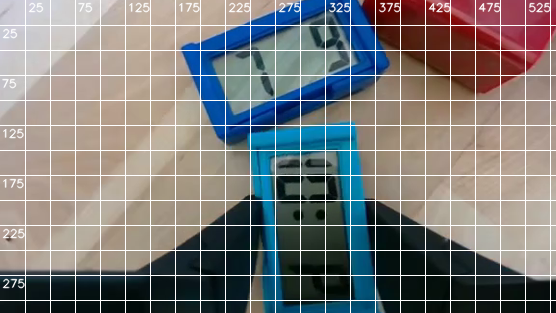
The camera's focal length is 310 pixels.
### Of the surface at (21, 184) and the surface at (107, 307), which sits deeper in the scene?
The surface at (21, 184).

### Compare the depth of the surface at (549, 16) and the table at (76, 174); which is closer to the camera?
The surface at (549, 16).

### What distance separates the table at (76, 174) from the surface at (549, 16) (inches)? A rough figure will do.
6 in.

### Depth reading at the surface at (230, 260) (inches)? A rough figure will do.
3 in.

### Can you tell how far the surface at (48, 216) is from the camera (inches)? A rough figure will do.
4 in.

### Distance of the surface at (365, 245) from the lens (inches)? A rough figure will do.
4 in.

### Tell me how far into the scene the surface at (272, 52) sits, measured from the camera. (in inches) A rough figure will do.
4 in.

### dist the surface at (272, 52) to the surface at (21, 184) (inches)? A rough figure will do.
4 in.

